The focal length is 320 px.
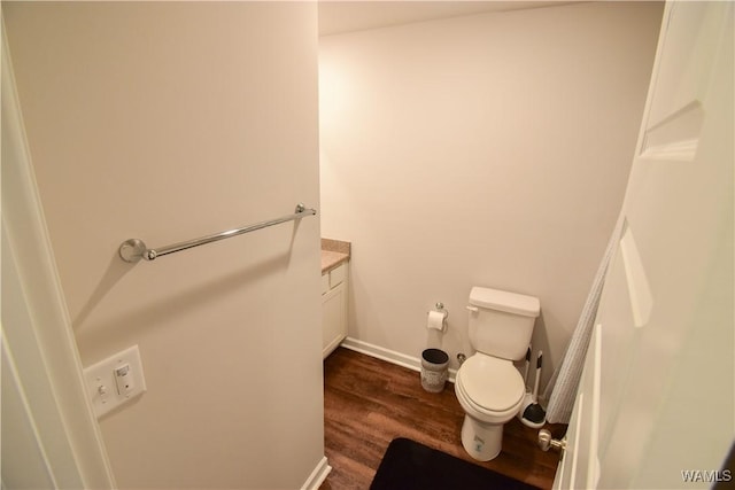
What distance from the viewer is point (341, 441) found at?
188 cm

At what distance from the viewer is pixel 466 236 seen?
208 cm

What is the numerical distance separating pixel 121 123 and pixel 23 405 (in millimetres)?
512

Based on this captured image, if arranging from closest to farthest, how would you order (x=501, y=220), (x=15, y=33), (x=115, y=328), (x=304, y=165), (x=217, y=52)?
(x=15, y=33) → (x=115, y=328) → (x=217, y=52) → (x=304, y=165) → (x=501, y=220)

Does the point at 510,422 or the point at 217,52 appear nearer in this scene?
the point at 217,52

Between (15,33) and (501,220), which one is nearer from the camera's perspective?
(15,33)

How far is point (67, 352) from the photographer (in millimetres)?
433

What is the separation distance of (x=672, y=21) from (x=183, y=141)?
1031 mm

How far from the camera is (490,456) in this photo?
1774mm

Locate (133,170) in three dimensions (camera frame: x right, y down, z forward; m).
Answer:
(-0.49, -0.16, 0.67)

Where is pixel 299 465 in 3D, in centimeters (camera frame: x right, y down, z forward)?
(-32, 102, 146)

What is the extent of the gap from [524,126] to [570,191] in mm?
442

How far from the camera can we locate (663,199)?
0.39 metres

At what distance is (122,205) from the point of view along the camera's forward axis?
2.17 feet

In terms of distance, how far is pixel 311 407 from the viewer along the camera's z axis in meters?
1.46

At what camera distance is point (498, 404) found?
64.0 inches

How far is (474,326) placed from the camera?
2016 mm

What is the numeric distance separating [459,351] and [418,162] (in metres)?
1.38

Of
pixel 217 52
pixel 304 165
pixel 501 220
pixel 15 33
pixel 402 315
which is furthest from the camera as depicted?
pixel 402 315

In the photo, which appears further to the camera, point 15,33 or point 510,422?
point 510,422

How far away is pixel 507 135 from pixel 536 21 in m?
0.57

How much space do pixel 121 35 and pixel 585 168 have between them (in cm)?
198

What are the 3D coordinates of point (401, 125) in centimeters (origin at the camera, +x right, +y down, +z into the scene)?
(22, -79, 209)
